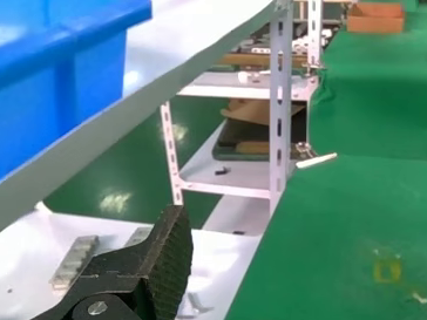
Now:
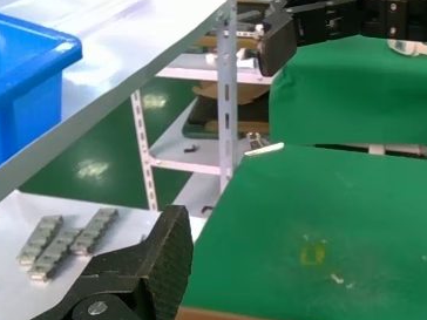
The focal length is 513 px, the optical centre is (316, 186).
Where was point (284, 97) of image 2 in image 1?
[323, 112]
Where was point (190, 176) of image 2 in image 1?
[220, 199]
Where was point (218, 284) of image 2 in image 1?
[284, 305]
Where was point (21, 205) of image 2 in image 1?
[53, 226]
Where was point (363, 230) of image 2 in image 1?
out of view
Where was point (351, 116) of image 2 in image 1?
[394, 130]
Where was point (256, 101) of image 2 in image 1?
hidden
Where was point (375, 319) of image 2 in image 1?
out of view
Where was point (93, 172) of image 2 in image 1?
[119, 199]
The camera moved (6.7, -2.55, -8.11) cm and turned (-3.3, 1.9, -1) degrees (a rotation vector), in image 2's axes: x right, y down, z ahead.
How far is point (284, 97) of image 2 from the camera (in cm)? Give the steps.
Match in image 1: (323, 112)
Lens distortion: small
With the camera's turn undone = (323, 112) rotated by (3.3, -1.9, 1) degrees = (308, 82)
Parallax in x = 308 - 284 = 24 px
Pixels from centre = 308 - 316 = -8 px
Depth = (focal length * move right - pixels from centre * move ahead) / parallax = (513 * 6.7 - (-8) * (-8.11)) / 24 = (3437.1 - 64.88) / 24 = 3372.22 / 24 = 140.5 cm
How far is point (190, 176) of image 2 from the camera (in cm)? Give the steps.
Match in image 1: (220, 199)
Lens distortion: small
With the camera's turn undone = (220, 199) rotated by (3.3, -1.9, 1) degrees = (202, 168)
Parallax in x = 202 - 190 = 12 px
Pixels from centre = 202 - 316 = -114 px
Depth = (focal length * move right - pixels from centre * move ahead) / parallax = (513 * 6.7 - (-114) * (-8.11)) / 12 = (3437.1 - 924.54) / 12 = 2512.56 / 12 = 209.4 cm
